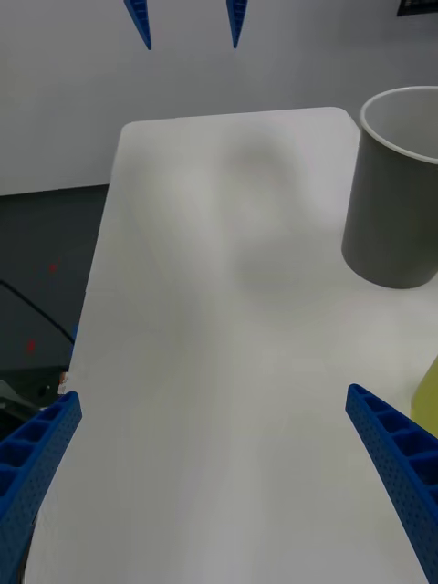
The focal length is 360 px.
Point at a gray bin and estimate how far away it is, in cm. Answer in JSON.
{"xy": [393, 209], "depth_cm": 45.1}
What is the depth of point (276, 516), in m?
0.376
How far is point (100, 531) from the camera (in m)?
0.366
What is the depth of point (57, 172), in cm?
189.2
